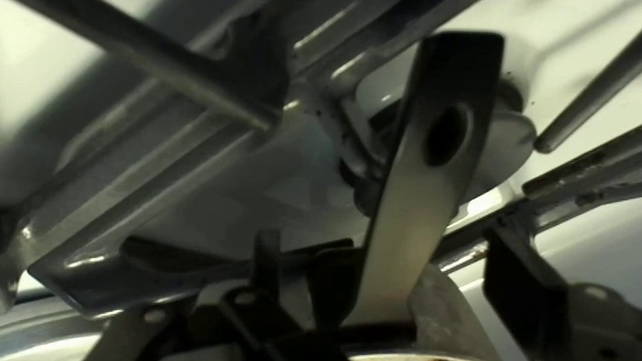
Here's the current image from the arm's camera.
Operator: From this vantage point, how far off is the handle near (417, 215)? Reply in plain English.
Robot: 15.4 centimetres, roughly.
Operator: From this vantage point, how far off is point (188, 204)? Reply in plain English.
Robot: 23.6 centimetres, roughly.
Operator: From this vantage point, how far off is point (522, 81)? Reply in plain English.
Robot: 24.1 centimetres, roughly.
